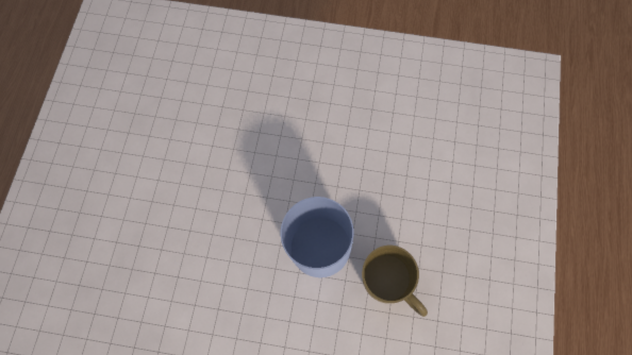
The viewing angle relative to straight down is 17°.
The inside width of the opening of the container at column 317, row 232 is 8.6 centimeters.
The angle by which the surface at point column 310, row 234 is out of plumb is 90°.
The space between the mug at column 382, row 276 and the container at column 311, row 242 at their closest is 2.2 centimeters.
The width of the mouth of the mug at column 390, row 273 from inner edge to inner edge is 6.9 centimeters.
